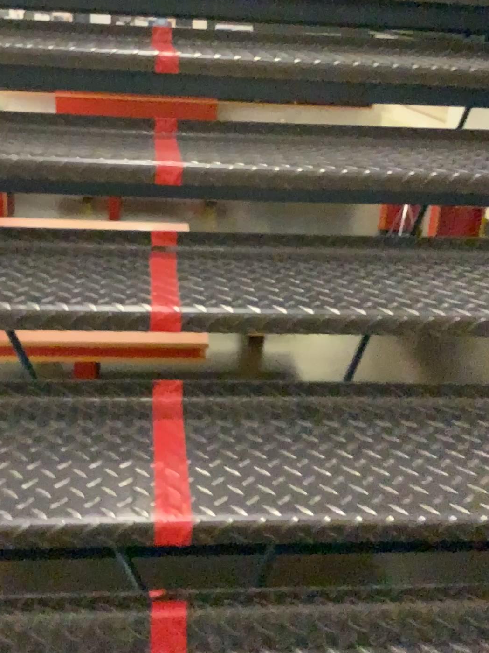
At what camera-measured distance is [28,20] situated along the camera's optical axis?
1.78m

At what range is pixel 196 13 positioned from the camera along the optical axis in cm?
190

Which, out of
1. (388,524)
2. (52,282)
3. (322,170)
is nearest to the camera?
(388,524)

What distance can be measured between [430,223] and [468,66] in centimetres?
48

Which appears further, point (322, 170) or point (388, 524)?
point (322, 170)

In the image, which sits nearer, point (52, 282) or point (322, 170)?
point (52, 282)

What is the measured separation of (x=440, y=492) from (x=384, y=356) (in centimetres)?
29

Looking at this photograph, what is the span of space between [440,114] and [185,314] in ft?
3.15

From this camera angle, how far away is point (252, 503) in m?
1.03

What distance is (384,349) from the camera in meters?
1.31

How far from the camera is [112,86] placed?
1581mm

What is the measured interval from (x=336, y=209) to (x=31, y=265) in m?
0.64

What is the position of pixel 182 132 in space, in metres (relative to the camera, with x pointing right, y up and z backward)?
(-0.13, 0.42, -1.59)

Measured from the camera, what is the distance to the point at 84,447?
112 cm

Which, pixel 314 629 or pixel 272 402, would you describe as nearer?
pixel 314 629

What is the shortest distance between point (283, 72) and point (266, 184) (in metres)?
0.37

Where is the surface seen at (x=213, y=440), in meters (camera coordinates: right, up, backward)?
(-0.05, -0.17, -1.16)

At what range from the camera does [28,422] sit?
1164 millimetres

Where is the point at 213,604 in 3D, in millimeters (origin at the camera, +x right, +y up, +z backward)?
(-44, -396, -1080)

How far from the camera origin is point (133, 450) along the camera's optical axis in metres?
1.12

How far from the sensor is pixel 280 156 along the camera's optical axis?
4.75ft

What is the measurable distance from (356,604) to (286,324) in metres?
0.43

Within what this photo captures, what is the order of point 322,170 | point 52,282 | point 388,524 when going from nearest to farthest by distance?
point 388,524 < point 52,282 < point 322,170
